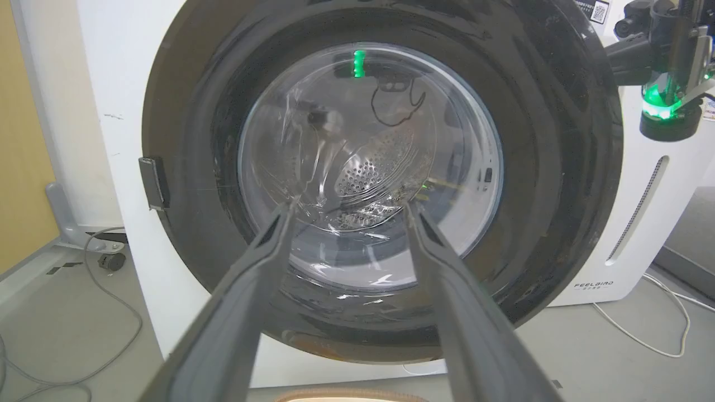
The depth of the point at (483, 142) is 0.377 metres.
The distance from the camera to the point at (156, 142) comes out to 0.292 metres.
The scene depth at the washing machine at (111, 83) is 0.287 metres.
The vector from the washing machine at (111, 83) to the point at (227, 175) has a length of 0.155 metres.
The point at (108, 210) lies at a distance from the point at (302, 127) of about 0.914 metres.
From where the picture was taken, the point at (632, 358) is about 0.670 metres away.
